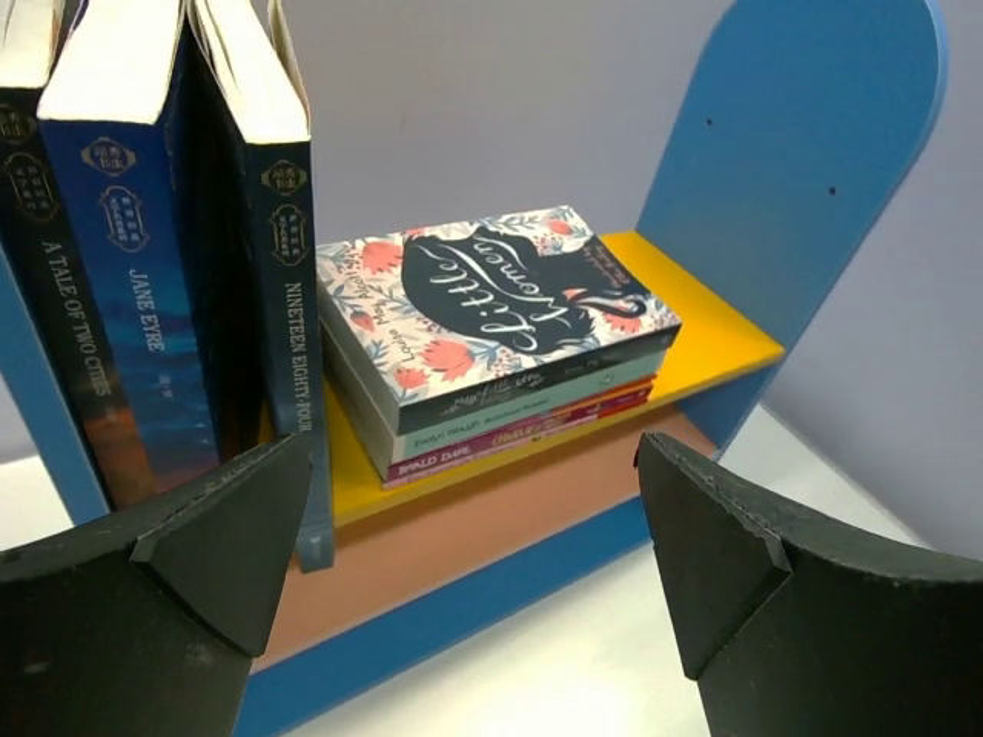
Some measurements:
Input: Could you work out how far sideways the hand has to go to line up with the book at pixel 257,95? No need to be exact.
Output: 2 inches to the left
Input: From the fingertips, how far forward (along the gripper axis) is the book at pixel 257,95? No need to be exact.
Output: 3 inches
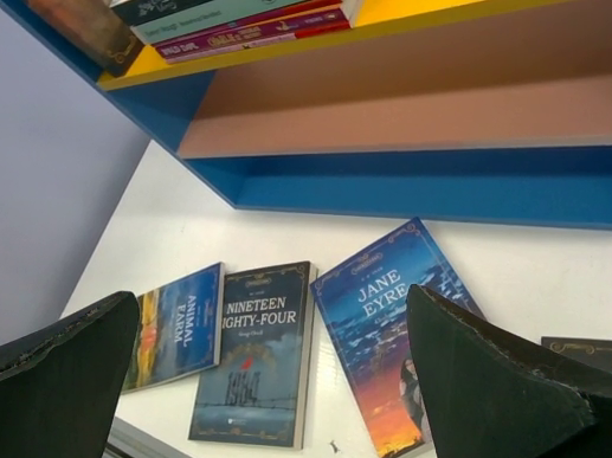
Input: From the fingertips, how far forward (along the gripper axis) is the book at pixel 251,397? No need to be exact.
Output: 5 inches
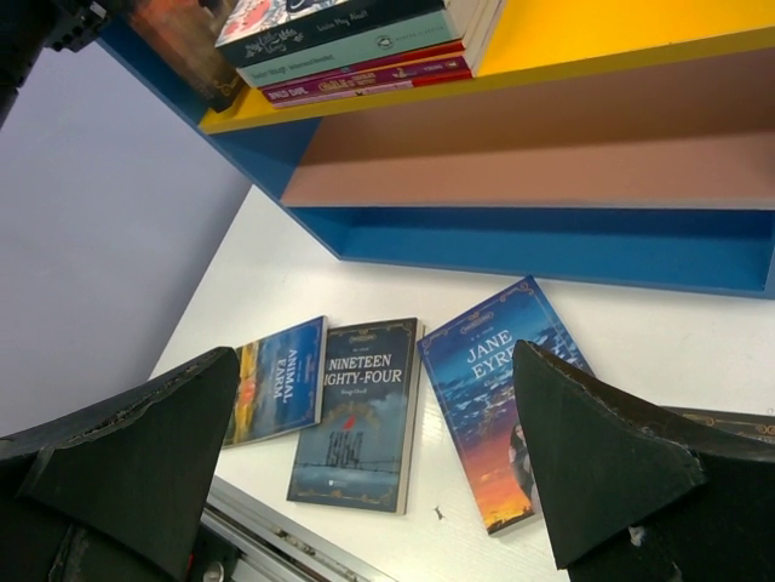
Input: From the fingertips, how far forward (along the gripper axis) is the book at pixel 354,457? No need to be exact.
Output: 4 inches
